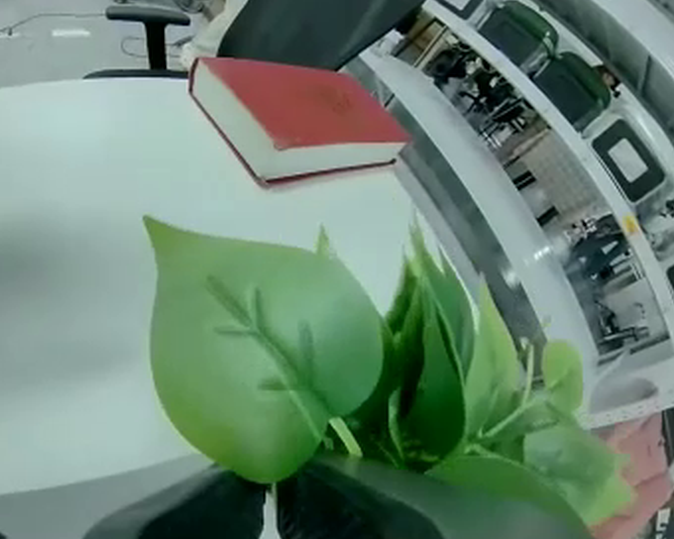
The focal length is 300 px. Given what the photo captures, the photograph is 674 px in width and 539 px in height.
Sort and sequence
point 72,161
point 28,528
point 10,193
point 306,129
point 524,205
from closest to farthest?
point 28,528 < point 10,193 < point 72,161 < point 306,129 < point 524,205

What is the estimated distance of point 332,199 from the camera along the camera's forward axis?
353mm

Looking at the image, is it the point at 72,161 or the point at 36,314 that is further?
the point at 72,161

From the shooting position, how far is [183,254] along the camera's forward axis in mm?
88

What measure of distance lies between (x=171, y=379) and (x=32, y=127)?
0.309m

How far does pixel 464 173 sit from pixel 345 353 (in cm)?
130.4

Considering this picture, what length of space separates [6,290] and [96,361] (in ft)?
0.277

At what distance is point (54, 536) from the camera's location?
0.083 metres

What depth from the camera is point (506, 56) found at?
101.3cm

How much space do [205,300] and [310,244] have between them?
0.220 meters

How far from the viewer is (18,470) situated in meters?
0.087

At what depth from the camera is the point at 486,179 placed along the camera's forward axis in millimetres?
1334

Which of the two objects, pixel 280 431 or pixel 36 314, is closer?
pixel 280 431

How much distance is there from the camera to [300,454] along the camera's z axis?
0.280ft

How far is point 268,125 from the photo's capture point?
0.905 feet

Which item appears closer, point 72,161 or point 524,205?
point 72,161

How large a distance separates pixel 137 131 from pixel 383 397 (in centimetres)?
32.1

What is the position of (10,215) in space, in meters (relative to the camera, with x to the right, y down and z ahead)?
(-0.242, -0.049, 0.144)

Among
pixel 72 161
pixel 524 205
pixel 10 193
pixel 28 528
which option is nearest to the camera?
pixel 28 528

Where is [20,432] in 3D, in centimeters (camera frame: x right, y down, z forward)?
(-18.0, 9.5, 9.8)

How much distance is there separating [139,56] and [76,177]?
2019 millimetres

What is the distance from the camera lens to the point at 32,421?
0.105 metres

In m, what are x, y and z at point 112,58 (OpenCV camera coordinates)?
(-1.277, -1.343, 1.298)
